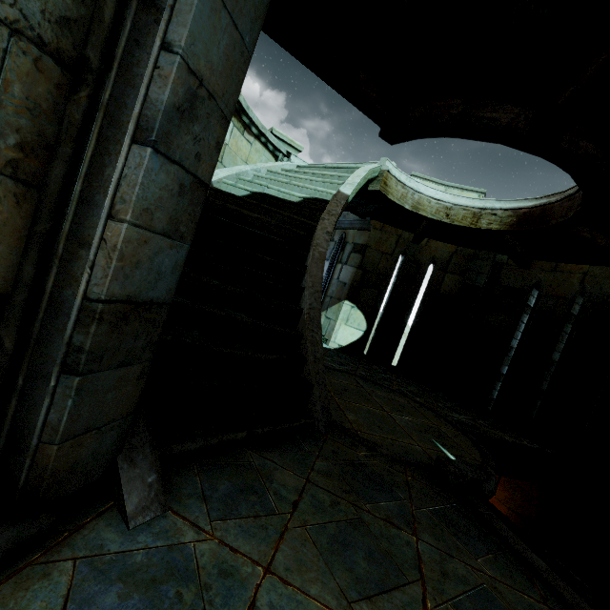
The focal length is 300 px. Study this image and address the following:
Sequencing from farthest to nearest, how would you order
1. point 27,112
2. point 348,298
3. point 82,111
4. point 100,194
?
point 348,298 → point 100,194 → point 82,111 → point 27,112

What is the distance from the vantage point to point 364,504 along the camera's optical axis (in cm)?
256

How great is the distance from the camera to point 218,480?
2.24m

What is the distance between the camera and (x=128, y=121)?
1291 millimetres

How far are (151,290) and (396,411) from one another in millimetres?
4958

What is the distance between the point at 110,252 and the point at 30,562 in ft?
4.67

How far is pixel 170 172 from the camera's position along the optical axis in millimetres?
1458

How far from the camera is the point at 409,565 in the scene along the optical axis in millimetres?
2090

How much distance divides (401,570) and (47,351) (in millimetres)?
2464

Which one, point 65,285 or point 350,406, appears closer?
point 65,285

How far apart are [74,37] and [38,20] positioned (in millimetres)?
117

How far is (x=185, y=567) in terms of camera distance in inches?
61.6

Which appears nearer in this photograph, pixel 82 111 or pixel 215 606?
pixel 82 111

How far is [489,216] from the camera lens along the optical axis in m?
6.17

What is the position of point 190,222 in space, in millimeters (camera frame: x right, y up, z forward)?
(-644, 462, 1711)

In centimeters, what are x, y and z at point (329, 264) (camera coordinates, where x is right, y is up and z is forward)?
(85, 142, 1066)

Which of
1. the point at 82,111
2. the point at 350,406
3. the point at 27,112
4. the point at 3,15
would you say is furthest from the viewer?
the point at 350,406

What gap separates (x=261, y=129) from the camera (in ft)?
22.0

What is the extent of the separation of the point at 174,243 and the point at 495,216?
6.49 meters

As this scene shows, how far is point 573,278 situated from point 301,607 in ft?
28.4

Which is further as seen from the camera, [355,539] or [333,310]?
[333,310]

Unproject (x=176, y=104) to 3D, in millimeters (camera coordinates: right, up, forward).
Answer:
(-572, 895, 1361)

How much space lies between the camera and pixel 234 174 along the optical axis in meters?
5.94
